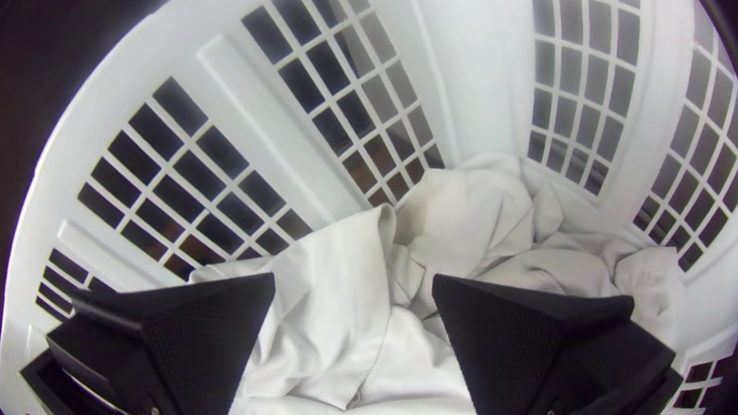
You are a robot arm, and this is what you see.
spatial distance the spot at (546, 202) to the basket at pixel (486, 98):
0.10 metres
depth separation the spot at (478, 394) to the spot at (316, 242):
0.12 metres
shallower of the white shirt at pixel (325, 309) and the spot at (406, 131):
the white shirt at pixel (325, 309)
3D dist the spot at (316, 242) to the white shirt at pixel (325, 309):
0.05 metres
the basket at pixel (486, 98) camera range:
0.20 metres
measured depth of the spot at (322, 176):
0.19 metres
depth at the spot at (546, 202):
0.19 metres
